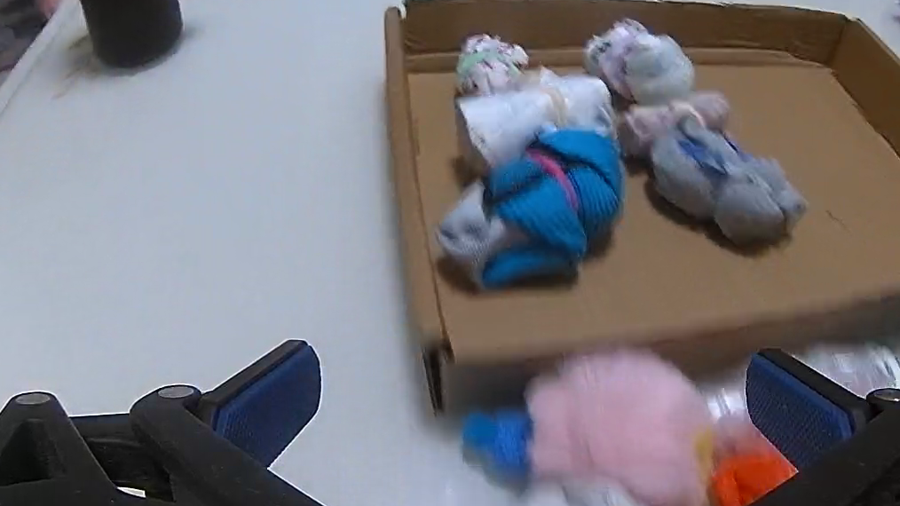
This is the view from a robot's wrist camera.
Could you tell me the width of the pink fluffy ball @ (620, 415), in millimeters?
54
